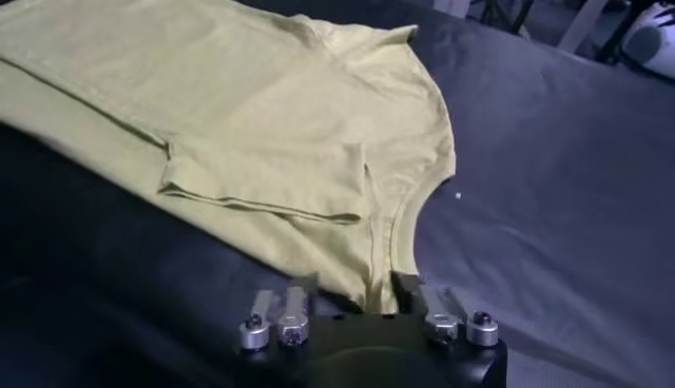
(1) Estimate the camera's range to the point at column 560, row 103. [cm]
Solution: 46.3 centimetres
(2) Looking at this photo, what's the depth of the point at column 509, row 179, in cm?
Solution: 36.7 centimetres
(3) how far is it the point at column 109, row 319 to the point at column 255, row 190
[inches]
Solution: 5.8 inches
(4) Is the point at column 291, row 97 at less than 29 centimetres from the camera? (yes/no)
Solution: no
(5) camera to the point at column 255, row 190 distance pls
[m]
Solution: 0.313 metres
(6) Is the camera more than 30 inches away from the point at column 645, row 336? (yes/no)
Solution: no
